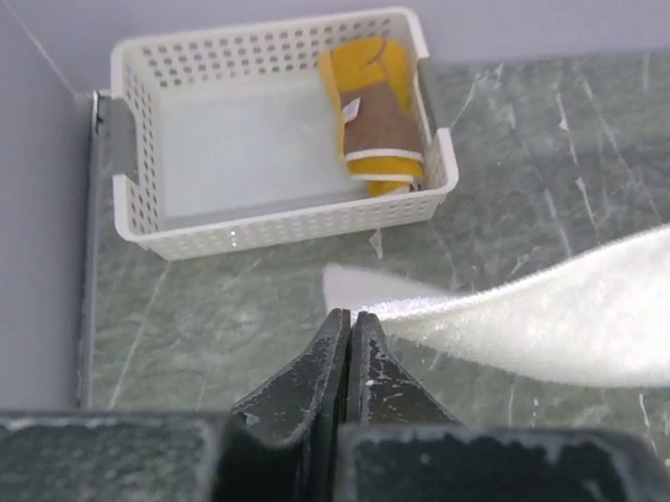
the white basket located at [144, 214] observed depth = 50.2 centimetres
depth to point [57, 68] = 58.1 centimetres
depth to point [552, 157] = 55.9 centimetres
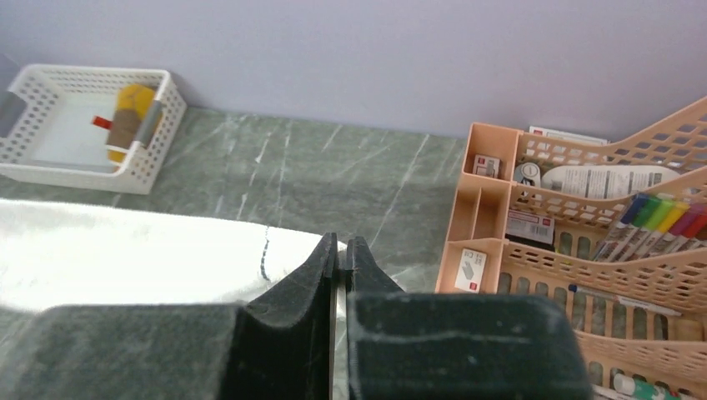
point [514, 68] observed depth = 45.2 centimetres
depth to point [9, 137] = 63.0 centimetres
depth to point [684, 89] = 42.6 centimetres
